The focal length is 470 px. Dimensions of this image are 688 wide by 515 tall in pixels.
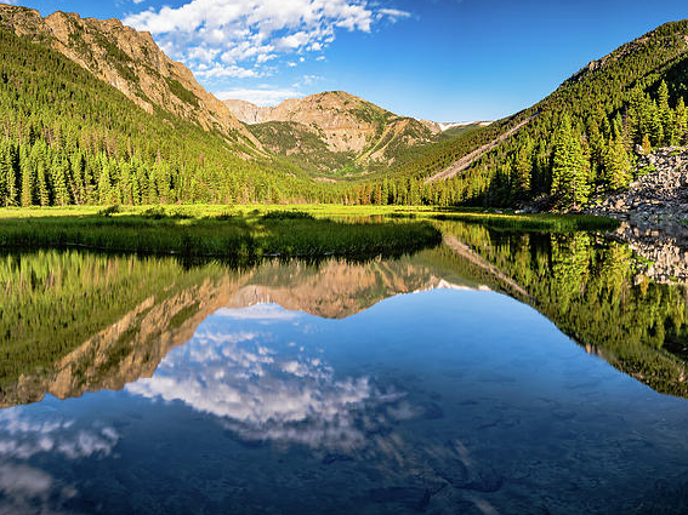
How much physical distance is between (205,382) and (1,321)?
963cm

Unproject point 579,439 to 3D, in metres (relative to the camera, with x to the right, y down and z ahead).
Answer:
(3.99, 3.08, 7.90)

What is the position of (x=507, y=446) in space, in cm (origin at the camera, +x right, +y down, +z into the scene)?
(267, 308, 763)

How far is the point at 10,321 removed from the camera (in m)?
16.1

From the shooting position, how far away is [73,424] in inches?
344

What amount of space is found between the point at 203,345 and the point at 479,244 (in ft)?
116

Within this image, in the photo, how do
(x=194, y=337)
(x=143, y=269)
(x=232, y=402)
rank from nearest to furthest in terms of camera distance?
1. (x=232, y=402)
2. (x=194, y=337)
3. (x=143, y=269)

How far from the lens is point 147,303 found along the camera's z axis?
19.1 metres

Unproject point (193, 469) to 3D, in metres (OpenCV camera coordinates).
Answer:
(-2.22, 3.14, 7.08)

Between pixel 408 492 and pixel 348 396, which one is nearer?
pixel 408 492

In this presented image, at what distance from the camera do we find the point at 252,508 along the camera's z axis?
611cm

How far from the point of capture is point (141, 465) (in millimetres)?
7225

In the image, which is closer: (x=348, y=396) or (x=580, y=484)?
(x=580, y=484)

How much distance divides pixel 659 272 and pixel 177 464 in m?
26.8

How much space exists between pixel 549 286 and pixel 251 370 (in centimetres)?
1663

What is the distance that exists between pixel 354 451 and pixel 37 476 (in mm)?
4649

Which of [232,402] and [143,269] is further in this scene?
[143,269]

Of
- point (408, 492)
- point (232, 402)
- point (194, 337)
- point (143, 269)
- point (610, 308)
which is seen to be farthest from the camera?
point (143, 269)

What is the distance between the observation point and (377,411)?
30.4ft

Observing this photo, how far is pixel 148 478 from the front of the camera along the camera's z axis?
22.5ft

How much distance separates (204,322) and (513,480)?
12.5 m

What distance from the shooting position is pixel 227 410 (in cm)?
946

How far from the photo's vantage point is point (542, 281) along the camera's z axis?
2436 cm
